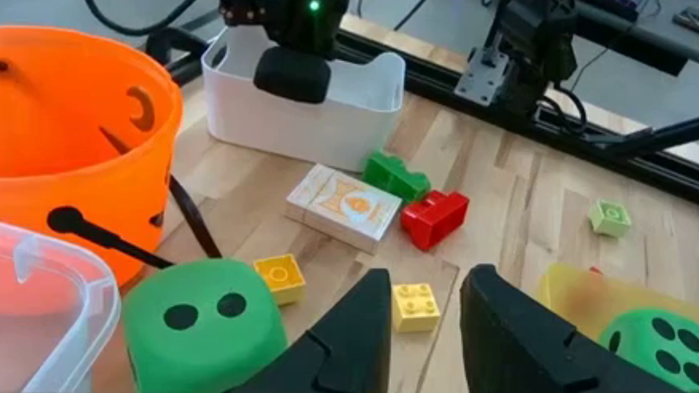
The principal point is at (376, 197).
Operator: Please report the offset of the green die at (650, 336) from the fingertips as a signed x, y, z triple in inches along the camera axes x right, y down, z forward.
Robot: (6.8, 2.9, 9.3)
